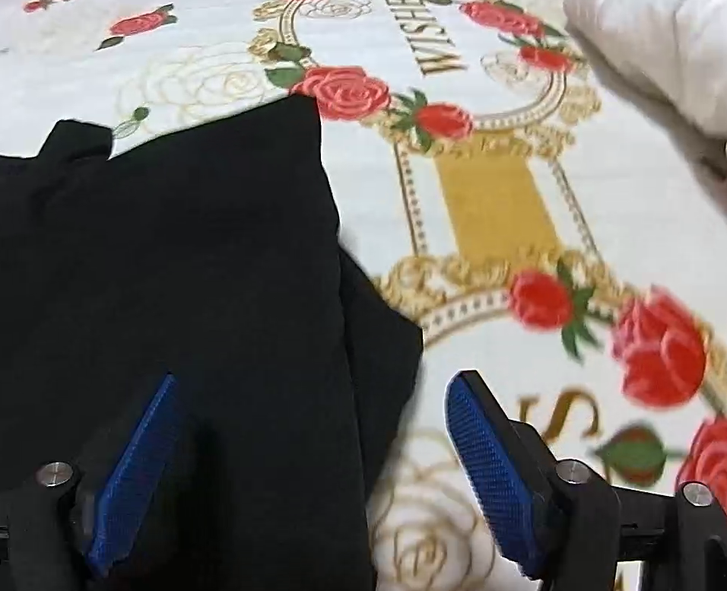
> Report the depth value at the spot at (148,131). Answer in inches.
14.7in
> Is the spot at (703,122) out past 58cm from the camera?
no
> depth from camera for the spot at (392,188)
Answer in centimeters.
34.6cm
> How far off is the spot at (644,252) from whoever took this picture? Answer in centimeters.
32.6cm
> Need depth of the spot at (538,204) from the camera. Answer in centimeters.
34.7cm
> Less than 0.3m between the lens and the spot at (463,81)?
no
